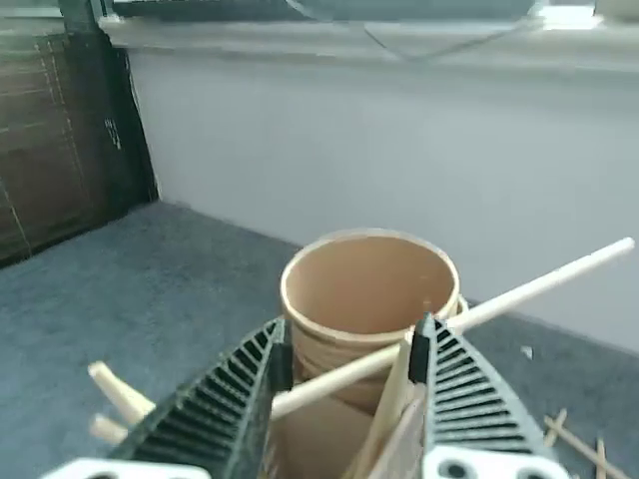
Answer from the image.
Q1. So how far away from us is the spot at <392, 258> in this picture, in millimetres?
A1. around 218 mm

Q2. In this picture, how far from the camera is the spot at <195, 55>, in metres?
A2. around 0.529 m

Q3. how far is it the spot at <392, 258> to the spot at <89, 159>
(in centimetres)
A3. around 54.6 cm

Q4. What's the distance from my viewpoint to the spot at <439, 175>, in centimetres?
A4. around 41.8 cm

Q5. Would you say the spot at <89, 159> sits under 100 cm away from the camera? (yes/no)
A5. yes

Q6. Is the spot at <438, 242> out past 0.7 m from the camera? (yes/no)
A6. no

